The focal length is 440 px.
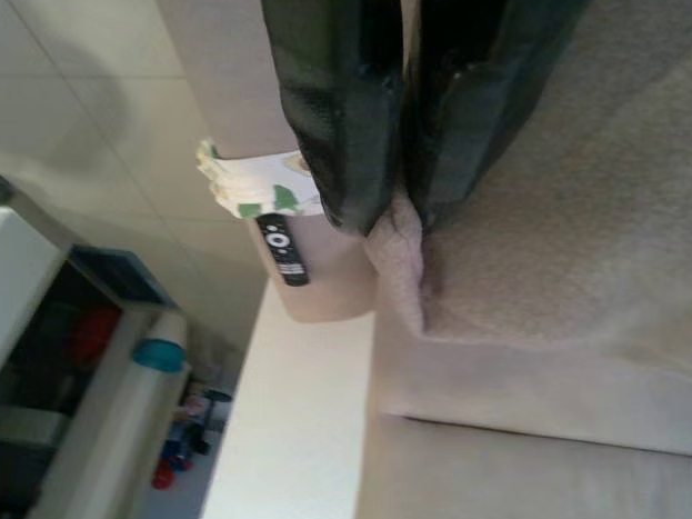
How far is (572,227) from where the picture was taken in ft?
0.286

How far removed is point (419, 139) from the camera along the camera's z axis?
2.70 inches

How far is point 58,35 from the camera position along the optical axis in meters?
1.035

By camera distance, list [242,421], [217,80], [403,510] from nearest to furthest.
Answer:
[217,80]
[403,510]
[242,421]

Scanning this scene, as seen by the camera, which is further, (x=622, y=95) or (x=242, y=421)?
(x=242, y=421)

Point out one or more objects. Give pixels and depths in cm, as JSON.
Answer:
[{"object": "pillow", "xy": [547, 260], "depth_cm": 9.1}]

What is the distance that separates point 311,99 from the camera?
6.1 cm

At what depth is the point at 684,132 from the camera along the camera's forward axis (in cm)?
8.0

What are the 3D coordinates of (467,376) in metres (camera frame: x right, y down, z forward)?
(0.169, 0.162, 0.610)

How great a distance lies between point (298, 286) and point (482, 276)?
2.157 feet

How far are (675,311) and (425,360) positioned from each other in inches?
21.40

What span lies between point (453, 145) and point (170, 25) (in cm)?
45.9

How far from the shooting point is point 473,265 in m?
0.094

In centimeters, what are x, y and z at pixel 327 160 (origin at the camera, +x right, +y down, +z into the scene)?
(-0.3, -1.5, 6.8)

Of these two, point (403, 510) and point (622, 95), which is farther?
point (403, 510)

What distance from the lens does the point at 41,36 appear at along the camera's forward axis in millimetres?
1045

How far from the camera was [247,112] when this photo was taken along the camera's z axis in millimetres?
493

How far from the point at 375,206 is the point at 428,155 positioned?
0.042ft
